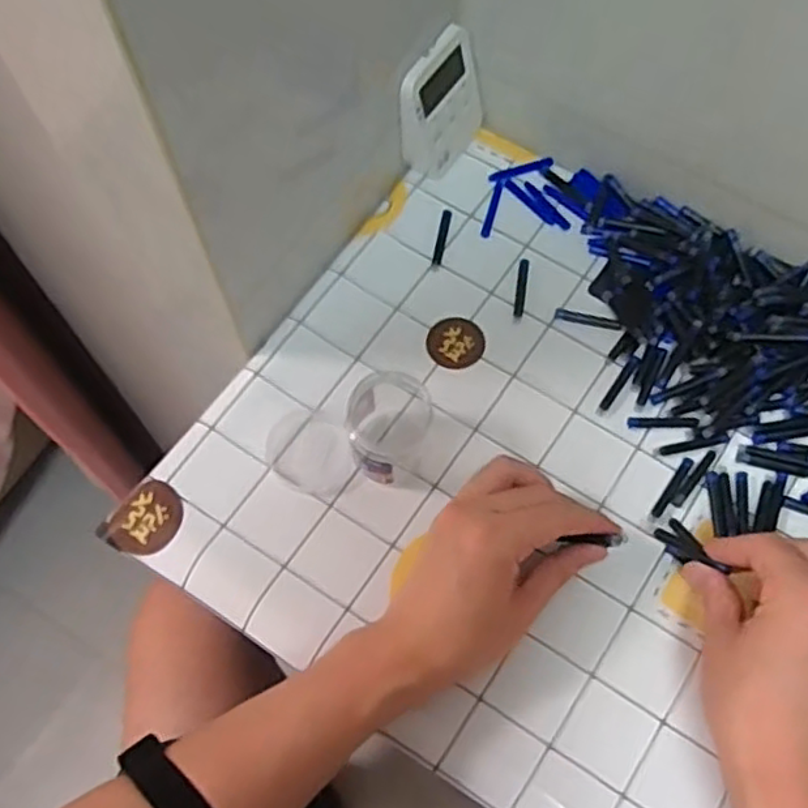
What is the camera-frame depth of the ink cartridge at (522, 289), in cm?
55.6
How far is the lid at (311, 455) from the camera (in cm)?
50.5
